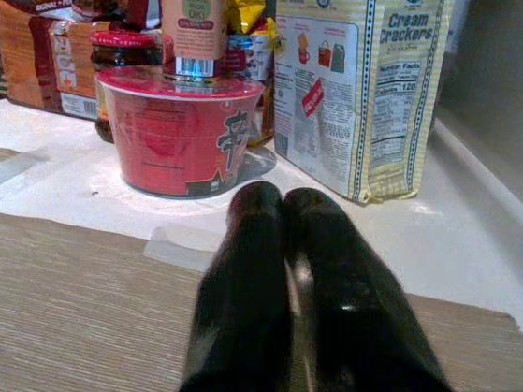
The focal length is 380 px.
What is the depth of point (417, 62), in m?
0.281
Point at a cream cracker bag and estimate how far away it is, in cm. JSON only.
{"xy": [367, 74], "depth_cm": 26.9}
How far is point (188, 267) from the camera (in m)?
0.219
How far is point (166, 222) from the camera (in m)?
0.264
